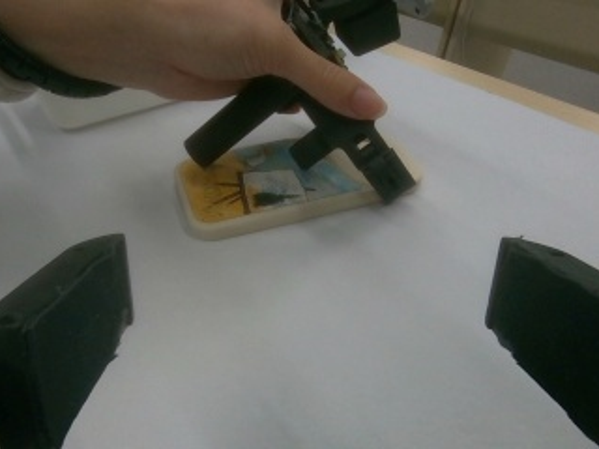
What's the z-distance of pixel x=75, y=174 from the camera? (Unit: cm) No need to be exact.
29 cm
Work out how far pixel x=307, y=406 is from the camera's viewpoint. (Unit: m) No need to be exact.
0.18 m
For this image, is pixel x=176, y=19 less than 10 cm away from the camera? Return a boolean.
False
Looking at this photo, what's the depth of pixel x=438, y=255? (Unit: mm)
251 mm
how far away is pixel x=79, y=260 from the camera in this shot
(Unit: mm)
73 mm
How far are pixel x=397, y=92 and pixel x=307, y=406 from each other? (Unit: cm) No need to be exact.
33 cm
